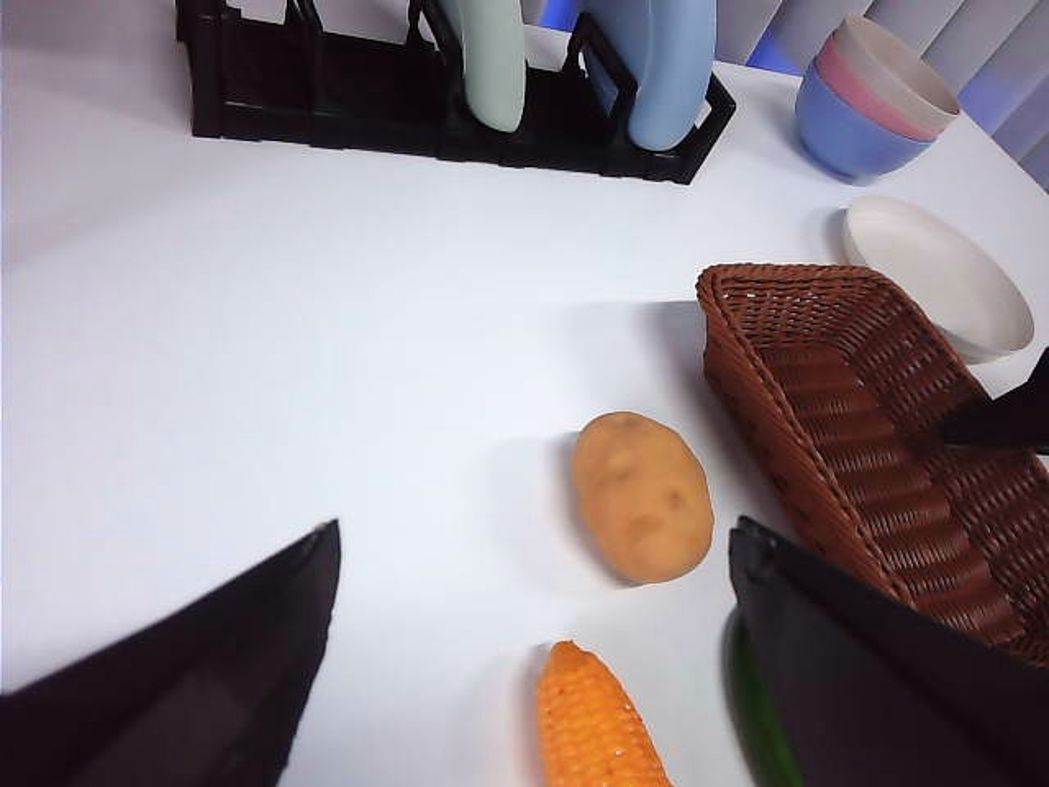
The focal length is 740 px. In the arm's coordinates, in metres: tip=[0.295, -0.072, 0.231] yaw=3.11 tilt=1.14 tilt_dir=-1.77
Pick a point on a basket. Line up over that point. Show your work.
Basket: pixel (869, 425)
Spot straight below the gripper: below the picture
Offset right in the picture ≈ 0.303 m
Offset up in the picture ≈ 0.258 m
Picture right, in the arm's axes = (cos(yaw), sin(yaw)) = (cos(3.11), sin(3.11)) = (-1.000, 0.032)
Picture up, in the arm's axes = (-sin(yaw), cos(yaw)) = (-0.032, -1.000)
Move = offset right × picture right + offset up × picture up = 0.303 × (-1.000, 0.032) + 0.258 × (-0.032, -1.000) = (-0.311, -0.248) m
Goal = tip + move = (0.295, -0.072) + (-0.311, -0.248) = (-0.016, -0.320) m
Length of the move = √((-0.311)² + (-0.248)²) = 0.398 m
Already lined up (within 0.02 m)? 0.398 ≥ 0.02, so no
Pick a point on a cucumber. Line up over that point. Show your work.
Cucumber: pixel (751, 722)
Spot straight below the gripper: below the picture
Offset right in the picture ≈ 0.169 m
Offset up in the picture ≈ 0.051 m
Picture right, in the arm's axes = (cos(yaw), sin(yaw)) = (cos(3.11), sin(3.11)) = (-1.000, 0.032)
Picture up, in the arm's axes = (-sin(yaw), cos(yaw)) = (-0.032, -1.000)
Move = offset right × picture right + offset up × picture up = 0.169 × (-1.000, 0.032) + 0.051 × (-0.032, -1.000) = (-0.171, -0.046) m
Goal = tip + move = (0.295, -0.072) + (-0.171, -0.046) = (0.124, -0.118) m
Length of the move = √((-0.171)² + (-0.046)²) = 0.177 m
Already lined up (within 0.02 m)? 0.177 ≥ 0.02, so no
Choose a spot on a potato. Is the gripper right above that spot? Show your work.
Potato: pixel (644, 494)
Spot straight below the gripper: below the picture
Offset right in the picture ≈ 0.104 m
Offset up in the picture ≈ 0.130 m
Picture right, in the arm's axes = (cos(yaw), sin(yaw)) = (cos(3.11), sin(3.11)) = (-1.000, 0.032)
Picture up, in the arm's axes = (-sin(yaw), cos(yaw)) = (-0.032, -1.000)
Move = offset right × picture right + offset up × picture up = 0.104 × (-1.000, 0.032) + 0.130 × (-0.032, -1.000) = (-0.108, -0.127) m
Goal = tip + move = (0.295, -0.072) + (-0.108, -0.127) = (0.187, -0.199) m
Length of the move = √((-0.108)² + (-0.127)²) = 0.167 m
Lined up (within 0.02 m)? 0.167 ≥ 0.02, so no
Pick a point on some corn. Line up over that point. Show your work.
Corn: pixel (597, 722)
Spot straight below the gripper: below the picture
Offset right in the picture ≈ 0.079 m
Offset up in the picture ≈ 0.030 m
Picture right, in the arm's axes = (cos(yaw), sin(yaw)) = (cos(3.11), sin(3.11)) = (-1.000, 0.032)
Picture up, in the arm's axes = (-sin(yaw), cos(yaw)) = (-0.032, -1.000)
Move = offset right × picture right + offset up × picture up = 0.079 × (-1.000, 0.032) + 0.030 × (-0.032, -1.000) = (-0.080, -0.027) m
Goal = tip + move = (0.295, -0.072) + (-0.080, -0.027) = (0.215, -0.099) m
Length of the move = √((-0.080)² + (-0.027)²) = 0.084 m
Already lined up (within 0.02 m)? 0.084 ≥ 0.02, so no
